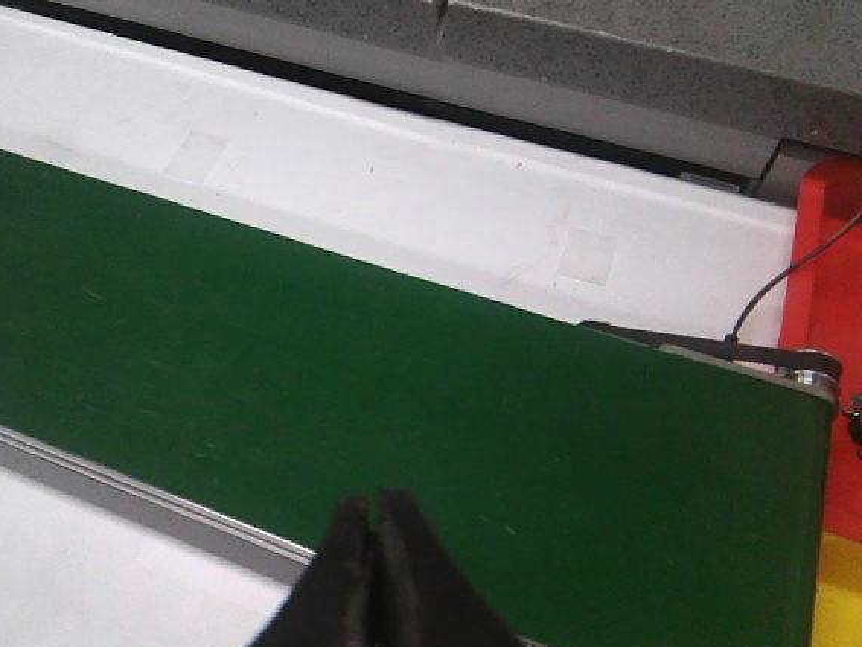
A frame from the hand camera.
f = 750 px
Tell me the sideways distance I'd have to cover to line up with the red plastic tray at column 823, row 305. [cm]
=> Right 26.0 cm
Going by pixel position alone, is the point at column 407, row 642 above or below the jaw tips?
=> Below
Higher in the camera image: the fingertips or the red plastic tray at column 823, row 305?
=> The red plastic tray at column 823, row 305
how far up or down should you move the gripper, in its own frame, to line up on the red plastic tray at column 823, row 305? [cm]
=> Down 6.1 cm
